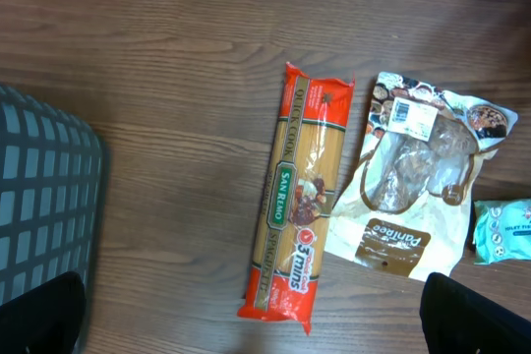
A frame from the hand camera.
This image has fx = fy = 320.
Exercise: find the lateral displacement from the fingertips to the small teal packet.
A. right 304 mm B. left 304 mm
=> A.
